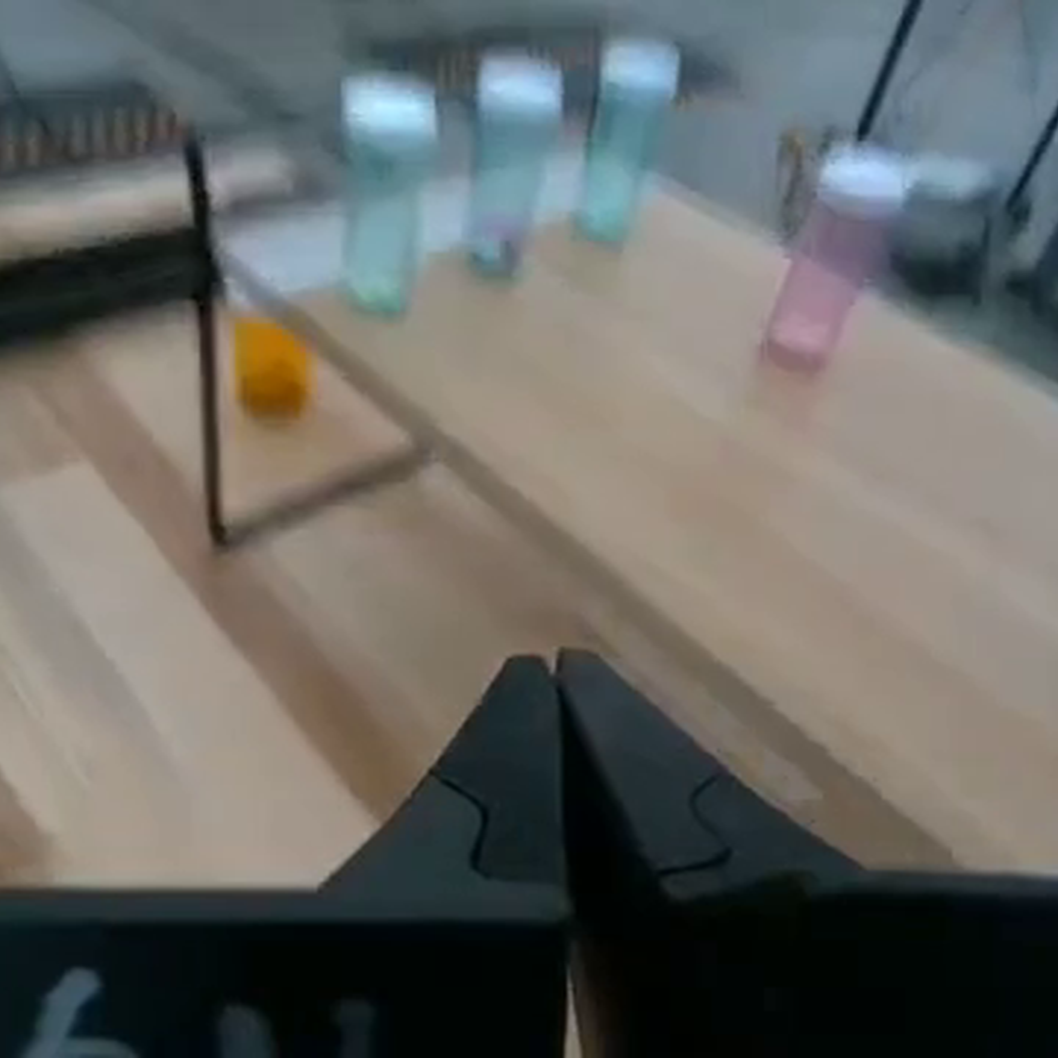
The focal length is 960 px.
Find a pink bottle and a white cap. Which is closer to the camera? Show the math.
Pink bottle: at (836, 254), depth: about 28.8 cm
White cap: at (642, 63), depth: about 32.7 cm
Compare the depths: 28.8 < 32.7
Closer to the camera: pink bottle
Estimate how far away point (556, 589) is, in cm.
43.0
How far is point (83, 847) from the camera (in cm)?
31.4
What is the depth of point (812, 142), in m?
2.986
